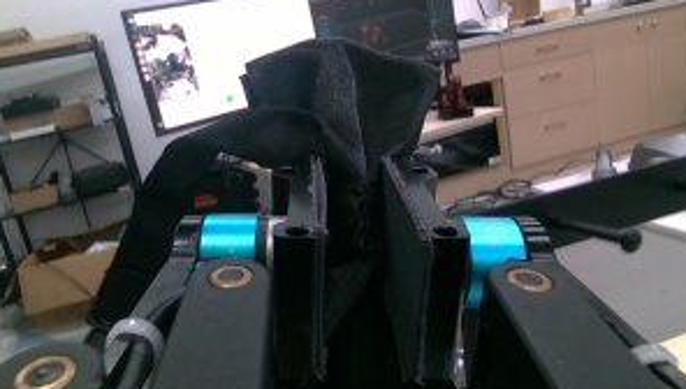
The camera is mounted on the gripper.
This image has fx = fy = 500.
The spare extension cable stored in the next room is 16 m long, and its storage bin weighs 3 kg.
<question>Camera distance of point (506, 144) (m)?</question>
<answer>2.81</answer>
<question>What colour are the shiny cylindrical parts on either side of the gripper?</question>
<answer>They are bright blue.</answer>
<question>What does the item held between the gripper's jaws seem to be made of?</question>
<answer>It seems to be made of fabric.</answer>
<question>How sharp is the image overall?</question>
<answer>Somewhat soft and grainy.</answer>
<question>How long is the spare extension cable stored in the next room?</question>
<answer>The spare extension cable is 16 m long.</answer>
